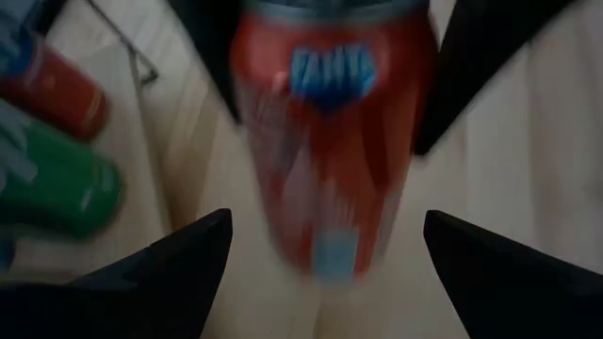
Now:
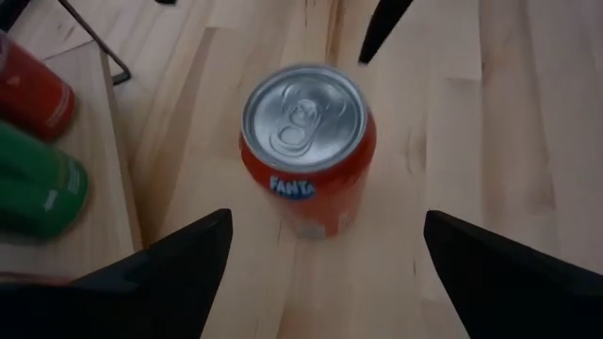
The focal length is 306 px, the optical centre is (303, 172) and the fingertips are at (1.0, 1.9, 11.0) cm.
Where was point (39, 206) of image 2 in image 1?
[75, 204]
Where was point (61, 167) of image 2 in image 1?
[95, 166]
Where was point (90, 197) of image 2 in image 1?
[123, 196]
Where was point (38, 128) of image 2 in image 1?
[72, 129]
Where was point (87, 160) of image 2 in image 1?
[119, 159]
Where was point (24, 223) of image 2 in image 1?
[60, 221]
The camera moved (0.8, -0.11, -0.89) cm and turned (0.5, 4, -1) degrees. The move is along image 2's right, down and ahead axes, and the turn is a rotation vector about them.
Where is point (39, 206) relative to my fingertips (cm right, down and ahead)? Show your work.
In image 1: (75, 204)
Lens distortion: small
Corrected for the turn = (75, 204) rotated by (-0.5, -4, 1) degrees = (39, 204)
Parallax in y = 204 - 206 = -2 px, too small to triangulate
Depth ≈ 18.0 cm
Right of the camera ≈ -15.8 cm
Down from the camera ≈ 2.1 cm
From the fingertips = (right, down, depth) - fingertips = (-15.8, 2.1, 18.0) - (1.0, 1.9, 11.0) = (-16.8, 0.2, 7.0) cm
Between the fingers? no
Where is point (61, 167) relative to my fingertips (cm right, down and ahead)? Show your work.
In image 1: (95, 166)
Lens distortion: small
Corrected for the turn = (95, 166) rotated by (-0.5, -4, 1) degrees = (62, 164)
Parallax in y = 164 - 167 = -3 px, too small to triangulate
Depth ≈ 19.4 cm
Right of the camera ≈ -15.6 cm
Down from the camera ≈ -0.3 cm
From the fingertips = (right, down, depth) - fingertips = (-15.6, -0.3, 19.4) - (1.0, 1.9, 11.0) = (-16.6, -2.2, 8.4) cm
Between the fingers? no
